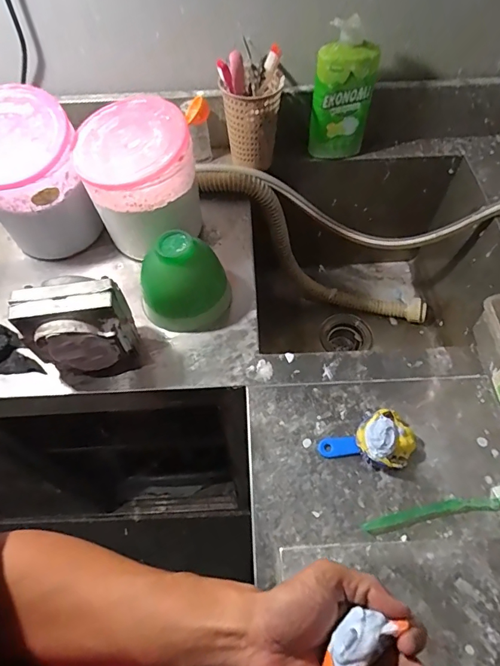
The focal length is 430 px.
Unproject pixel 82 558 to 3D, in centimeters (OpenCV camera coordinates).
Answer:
(-13.5, 18.2, 34.7)

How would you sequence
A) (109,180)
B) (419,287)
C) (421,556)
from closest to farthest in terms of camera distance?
(421,556)
(109,180)
(419,287)

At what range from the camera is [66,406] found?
0.569 m

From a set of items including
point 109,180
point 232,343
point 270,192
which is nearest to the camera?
point 109,180

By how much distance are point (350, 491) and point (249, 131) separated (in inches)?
21.36

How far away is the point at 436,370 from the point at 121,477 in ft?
2.877

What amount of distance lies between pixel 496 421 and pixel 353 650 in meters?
0.346

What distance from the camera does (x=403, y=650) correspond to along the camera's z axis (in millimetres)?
286

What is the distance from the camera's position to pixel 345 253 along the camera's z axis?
1000mm

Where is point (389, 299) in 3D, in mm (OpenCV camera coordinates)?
(305, -73, 944)

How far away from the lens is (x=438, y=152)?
30.24 inches

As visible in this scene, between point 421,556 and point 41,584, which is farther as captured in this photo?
point 421,556

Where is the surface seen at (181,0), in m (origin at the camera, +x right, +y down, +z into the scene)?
(-0.117, -0.571, 0.737)

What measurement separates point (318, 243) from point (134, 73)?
1.699 ft

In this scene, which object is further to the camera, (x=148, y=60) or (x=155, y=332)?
(x=148, y=60)

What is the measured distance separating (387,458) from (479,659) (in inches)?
7.37

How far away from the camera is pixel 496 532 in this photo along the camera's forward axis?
45.4cm

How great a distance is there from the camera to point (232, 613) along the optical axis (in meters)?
0.314

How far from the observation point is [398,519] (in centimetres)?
46.5

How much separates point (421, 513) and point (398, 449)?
6.9 centimetres

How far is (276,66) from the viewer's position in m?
0.636

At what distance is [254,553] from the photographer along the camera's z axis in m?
0.455

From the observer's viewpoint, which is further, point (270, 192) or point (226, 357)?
point (270, 192)
